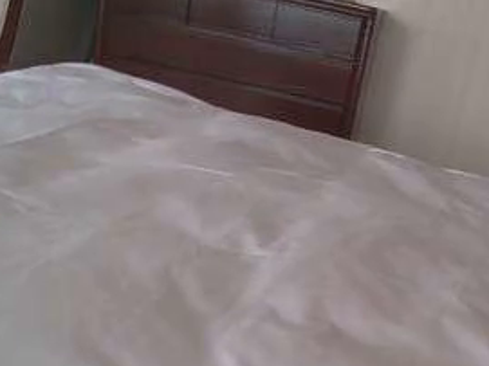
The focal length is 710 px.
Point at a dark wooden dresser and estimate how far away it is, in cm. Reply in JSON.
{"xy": [271, 49], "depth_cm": 289.0}
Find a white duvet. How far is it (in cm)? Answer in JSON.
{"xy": [100, 271], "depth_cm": 62.8}
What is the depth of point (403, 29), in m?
3.251
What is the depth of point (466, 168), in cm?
341.1
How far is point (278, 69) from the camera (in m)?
2.912
